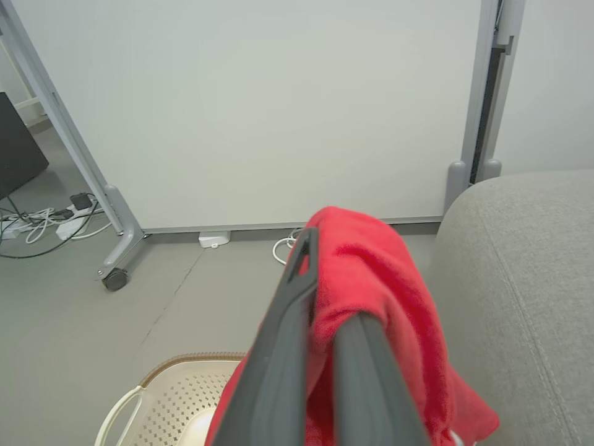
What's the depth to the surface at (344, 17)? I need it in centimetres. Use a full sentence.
The depth of the surface at (344, 17) is 56.1cm.

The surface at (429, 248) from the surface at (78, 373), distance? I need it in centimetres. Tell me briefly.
Straight-line distance, the surface at (429, 248) to the surface at (78, 373): 90.5cm.

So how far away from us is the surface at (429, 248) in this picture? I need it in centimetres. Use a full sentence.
The depth of the surface at (429, 248) is 81.2cm.

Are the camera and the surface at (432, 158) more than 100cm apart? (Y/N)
N.

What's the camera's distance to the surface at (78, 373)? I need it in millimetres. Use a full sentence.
Measured from the camera, the surface at (78, 373) is 703mm away.

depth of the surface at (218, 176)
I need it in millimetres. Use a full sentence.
The surface at (218, 176) is at a depth of 835mm.

